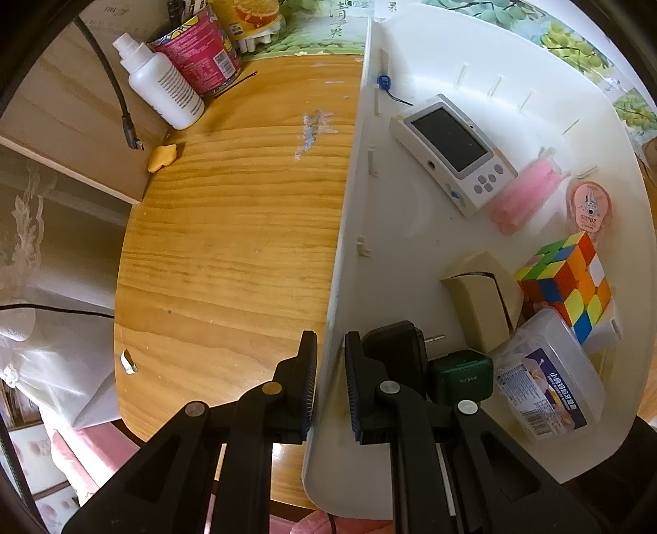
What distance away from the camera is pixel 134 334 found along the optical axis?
7.26 inches

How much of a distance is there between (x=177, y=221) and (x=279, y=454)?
0.212m

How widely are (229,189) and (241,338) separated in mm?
117

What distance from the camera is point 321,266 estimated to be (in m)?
0.170

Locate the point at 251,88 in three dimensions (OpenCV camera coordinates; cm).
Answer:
(-7.8, -18.7, 19.5)

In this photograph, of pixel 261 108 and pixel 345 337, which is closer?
pixel 345 337

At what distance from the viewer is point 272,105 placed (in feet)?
0.620

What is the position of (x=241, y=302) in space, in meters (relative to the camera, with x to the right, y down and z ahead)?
(-0.063, 0.020, 0.174)

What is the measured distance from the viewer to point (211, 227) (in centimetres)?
18.3

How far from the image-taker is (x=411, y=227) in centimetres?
16.2

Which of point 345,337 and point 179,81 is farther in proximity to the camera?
point 179,81

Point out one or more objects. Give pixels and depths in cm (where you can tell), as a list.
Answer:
- clear labelled box (546, 378)
- hanging cable (127, 123)
- pink roll (526, 193): 13.4 cm
- colour cube (571, 279)
- white bottle (164, 90): 14.4 cm
- wooden table (230, 247): 17.9 cm

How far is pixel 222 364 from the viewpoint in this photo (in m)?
0.172

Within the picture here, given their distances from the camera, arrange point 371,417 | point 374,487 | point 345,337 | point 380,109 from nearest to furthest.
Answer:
1. point 371,417
2. point 345,337
3. point 374,487
4. point 380,109

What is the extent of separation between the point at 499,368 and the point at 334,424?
0.108 metres

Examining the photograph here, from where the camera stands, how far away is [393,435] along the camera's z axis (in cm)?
6.4

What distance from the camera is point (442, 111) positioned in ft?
0.470

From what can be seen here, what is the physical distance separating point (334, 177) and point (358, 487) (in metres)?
0.233
